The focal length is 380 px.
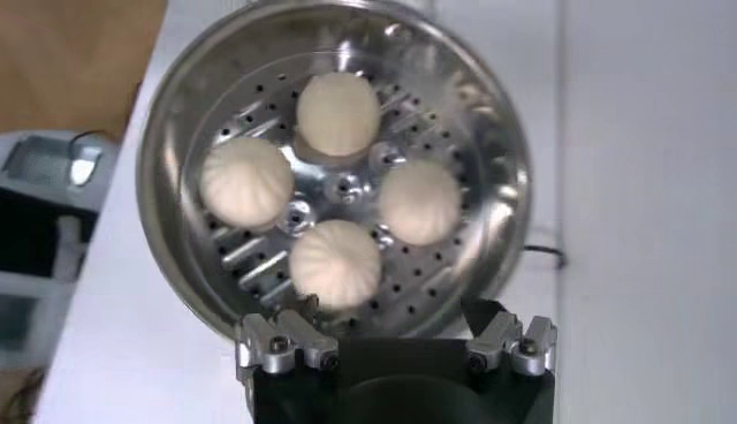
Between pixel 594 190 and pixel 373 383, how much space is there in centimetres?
54.1

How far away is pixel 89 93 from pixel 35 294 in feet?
2.369

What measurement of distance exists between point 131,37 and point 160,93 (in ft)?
4.435

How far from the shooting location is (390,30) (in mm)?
344

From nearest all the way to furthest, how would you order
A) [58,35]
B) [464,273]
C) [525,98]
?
[464,273] → [525,98] → [58,35]

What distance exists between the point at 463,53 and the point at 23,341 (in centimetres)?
109.7

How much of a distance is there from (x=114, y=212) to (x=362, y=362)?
0.443 m

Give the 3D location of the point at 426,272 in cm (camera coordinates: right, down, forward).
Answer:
(4.9, 5.4, 34.7)

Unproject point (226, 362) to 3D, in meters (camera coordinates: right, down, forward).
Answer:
(-0.171, 0.173, 0.437)

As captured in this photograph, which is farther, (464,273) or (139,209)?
(464,273)

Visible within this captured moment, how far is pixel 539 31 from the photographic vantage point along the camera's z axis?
615mm

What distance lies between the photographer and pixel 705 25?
26.56 inches

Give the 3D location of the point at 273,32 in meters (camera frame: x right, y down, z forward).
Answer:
(-0.088, -0.160, 0.333)

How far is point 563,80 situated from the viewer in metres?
0.597

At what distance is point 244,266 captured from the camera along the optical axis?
12.76 inches

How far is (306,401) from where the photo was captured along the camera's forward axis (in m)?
0.129

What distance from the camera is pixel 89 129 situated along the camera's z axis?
121.4cm

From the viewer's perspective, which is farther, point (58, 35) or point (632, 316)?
point (58, 35)

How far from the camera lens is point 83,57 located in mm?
1268

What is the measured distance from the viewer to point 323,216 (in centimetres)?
34.5

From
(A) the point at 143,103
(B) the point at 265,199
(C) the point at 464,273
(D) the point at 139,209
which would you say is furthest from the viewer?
(A) the point at 143,103

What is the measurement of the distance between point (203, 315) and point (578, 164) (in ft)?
1.775

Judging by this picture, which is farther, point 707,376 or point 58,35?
point 58,35
